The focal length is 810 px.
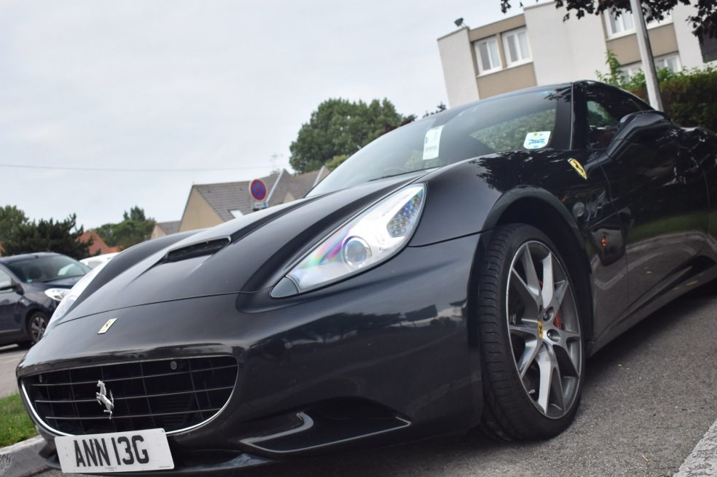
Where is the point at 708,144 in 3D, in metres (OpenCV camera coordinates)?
(2.07, -0.55, 4.74)

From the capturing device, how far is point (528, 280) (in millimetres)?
2780

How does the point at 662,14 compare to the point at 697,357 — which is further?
the point at 662,14

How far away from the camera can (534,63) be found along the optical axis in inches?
1287

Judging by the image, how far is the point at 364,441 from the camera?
231cm

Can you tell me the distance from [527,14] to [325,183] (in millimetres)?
30403

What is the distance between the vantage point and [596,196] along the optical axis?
3.27 m

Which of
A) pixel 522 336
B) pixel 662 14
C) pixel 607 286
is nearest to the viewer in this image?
pixel 522 336

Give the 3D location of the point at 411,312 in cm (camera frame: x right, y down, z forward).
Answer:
(15, 22, 235)

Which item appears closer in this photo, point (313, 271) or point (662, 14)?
point (313, 271)

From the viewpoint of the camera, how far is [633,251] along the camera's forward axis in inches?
135

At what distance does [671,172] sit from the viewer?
4.03m

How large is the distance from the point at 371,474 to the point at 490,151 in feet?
4.72

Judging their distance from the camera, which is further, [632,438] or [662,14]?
[662,14]

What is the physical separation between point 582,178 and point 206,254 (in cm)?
151

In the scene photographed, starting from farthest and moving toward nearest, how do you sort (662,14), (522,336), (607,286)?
(662,14), (607,286), (522,336)

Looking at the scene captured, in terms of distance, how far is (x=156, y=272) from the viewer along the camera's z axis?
2.97 m

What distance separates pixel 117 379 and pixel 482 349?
3.64 ft

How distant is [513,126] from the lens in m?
3.61

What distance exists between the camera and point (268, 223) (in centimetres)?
300

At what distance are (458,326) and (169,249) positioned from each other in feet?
4.54

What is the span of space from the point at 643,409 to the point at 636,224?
982mm

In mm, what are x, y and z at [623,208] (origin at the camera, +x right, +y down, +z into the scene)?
(1130, -129, 3428)
